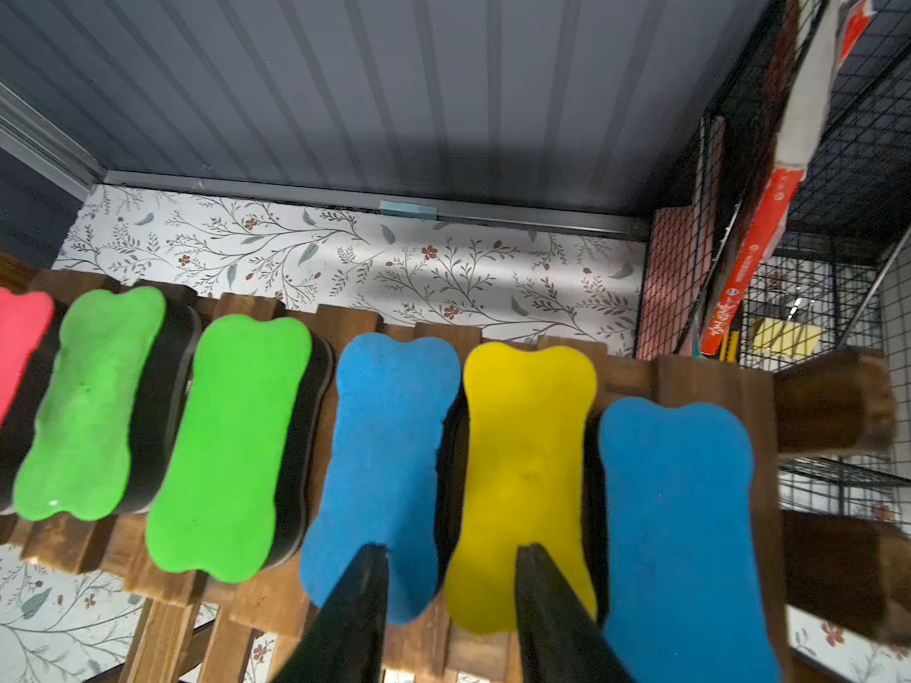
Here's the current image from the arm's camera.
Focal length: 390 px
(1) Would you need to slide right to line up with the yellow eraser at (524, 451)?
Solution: Yes
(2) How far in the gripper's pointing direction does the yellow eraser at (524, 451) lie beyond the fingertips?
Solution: Counting only the direction the gripper points, the yellow eraser at (524, 451) is ahead of the jaw tips by 0.020 m.
